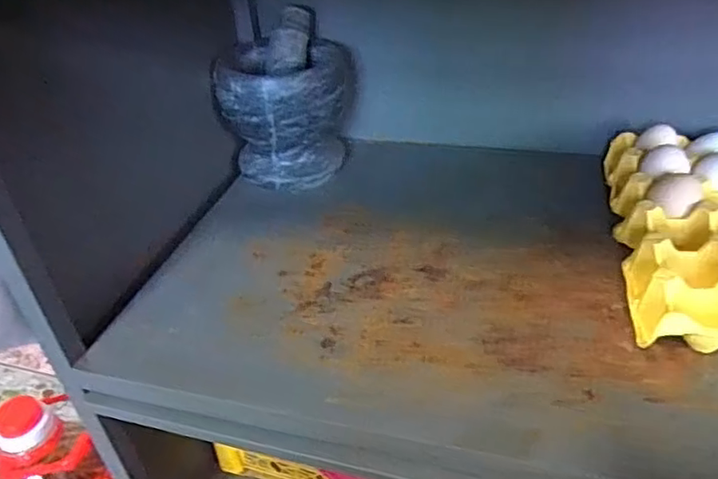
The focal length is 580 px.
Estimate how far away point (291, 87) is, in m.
0.590
